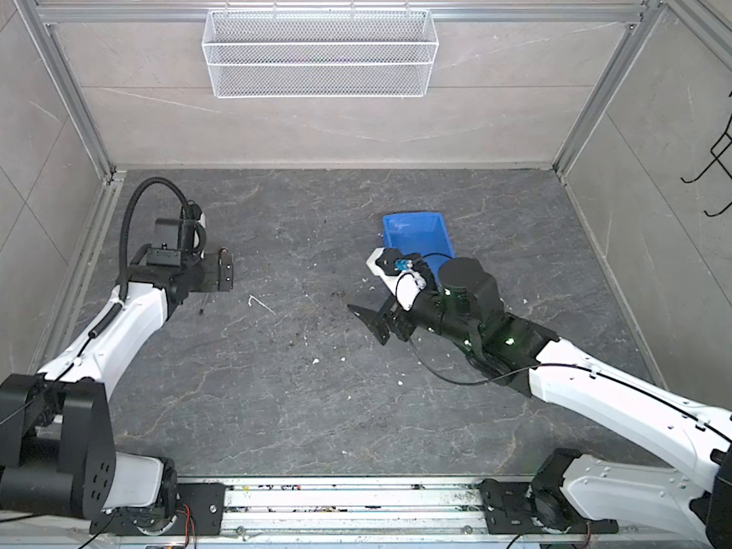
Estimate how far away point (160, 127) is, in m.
1.17
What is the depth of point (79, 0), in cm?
92.9
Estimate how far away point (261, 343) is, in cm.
93.4
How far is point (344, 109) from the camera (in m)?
1.14
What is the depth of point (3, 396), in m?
0.43
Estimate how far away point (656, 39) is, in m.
0.96
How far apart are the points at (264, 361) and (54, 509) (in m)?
0.51
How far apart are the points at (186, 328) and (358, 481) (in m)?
0.42
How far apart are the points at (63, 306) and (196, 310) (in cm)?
31.0
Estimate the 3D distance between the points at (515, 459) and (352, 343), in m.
0.33
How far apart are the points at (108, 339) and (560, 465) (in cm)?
62.4
